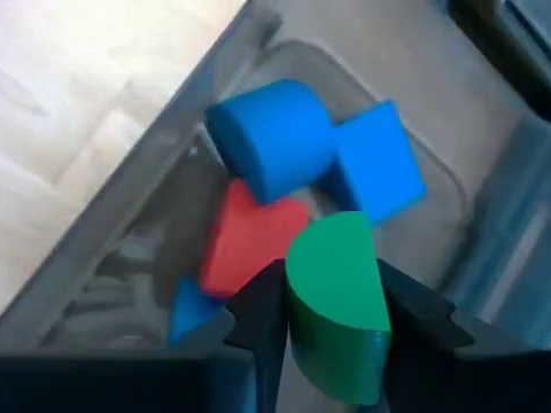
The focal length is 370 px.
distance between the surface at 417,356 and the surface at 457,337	11 mm
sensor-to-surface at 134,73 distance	131 mm
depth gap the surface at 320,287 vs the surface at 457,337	23 mm
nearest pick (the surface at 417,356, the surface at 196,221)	The surface at 417,356
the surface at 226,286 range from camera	120 mm
